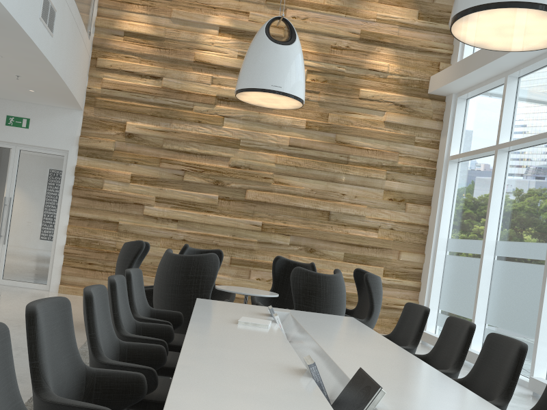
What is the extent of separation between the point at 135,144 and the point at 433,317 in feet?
19.3

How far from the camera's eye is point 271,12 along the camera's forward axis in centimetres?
1065

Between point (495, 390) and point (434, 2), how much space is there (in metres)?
8.74

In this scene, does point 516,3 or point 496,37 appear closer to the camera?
point 516,3

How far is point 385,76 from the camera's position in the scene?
1070 cm

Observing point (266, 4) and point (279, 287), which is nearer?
point (279, 287)

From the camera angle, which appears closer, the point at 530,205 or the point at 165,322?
the point at 165,322

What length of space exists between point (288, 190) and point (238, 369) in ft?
25.3

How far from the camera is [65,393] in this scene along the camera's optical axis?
2.74 meters

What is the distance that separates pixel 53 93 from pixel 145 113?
162 cm

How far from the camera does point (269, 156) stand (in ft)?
34.5

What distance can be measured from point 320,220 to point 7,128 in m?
5.47

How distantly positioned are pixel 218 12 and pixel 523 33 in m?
7.06

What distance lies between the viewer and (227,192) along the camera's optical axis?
10.4 m

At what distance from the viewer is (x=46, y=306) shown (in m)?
2.68

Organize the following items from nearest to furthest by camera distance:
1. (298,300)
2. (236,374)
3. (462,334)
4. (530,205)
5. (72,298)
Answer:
(236,374), (462,334), (298,300), (530,205), (72,298)

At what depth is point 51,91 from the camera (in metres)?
9.15

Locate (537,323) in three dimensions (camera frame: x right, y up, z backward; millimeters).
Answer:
(3195, -1436, -7218)

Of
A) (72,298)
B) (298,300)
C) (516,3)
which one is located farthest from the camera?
(72,298)

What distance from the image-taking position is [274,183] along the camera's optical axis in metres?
10.5

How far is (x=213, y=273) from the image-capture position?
615cm

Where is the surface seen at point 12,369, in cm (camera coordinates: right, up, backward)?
(-90, -57, -207)

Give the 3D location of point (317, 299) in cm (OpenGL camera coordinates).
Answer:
(45, -97, -613)
